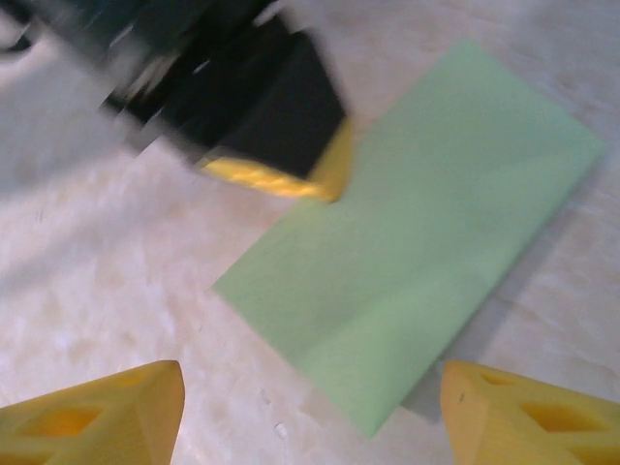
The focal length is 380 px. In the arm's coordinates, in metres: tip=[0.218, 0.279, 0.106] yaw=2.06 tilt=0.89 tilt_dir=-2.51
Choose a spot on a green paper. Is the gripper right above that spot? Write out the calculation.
Green paper: at (360, 286)
Spot straight below the gripper: (344, 393)
Gap right in the image ≈ 0.010 m
Gap up in the image ≈ 0.049 m
Image right, in the arm's axes = (cos(yaw), sin(yaw)) = (cos(2.06), sin(2.06)) = (-0.470, 0.883)
Image up, in the arm's axes = (-sin(yaw), cos(yaw)) = (-0.883, -0.470)
Move = gap right × image right + gap up × image up = 0.010 × (-0.470, 0.883) + 0.049 × (-0.883, -0.470) = (-0.048, -0.014) m
Goal = tip + move = (0.218, 0.279) + (-0.048, -0.014) = (0.170, 0.265) m
Length of the move = √((-0.048)² + (-0.014)²) = 0.050 m
Lined up (within 0.02 m)? 0.050 ≥ 0.02, so no
